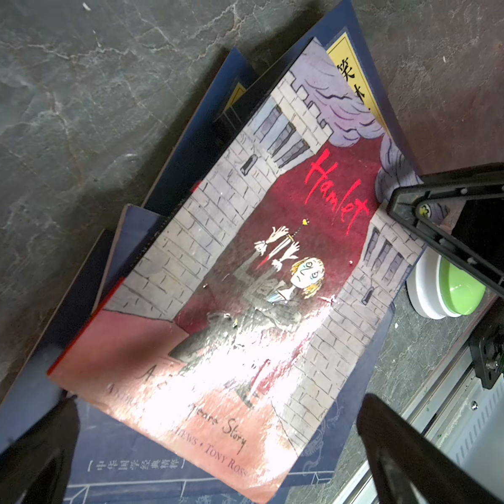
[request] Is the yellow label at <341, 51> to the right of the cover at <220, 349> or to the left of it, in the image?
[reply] Right
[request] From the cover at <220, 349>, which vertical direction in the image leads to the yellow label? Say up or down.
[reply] Up
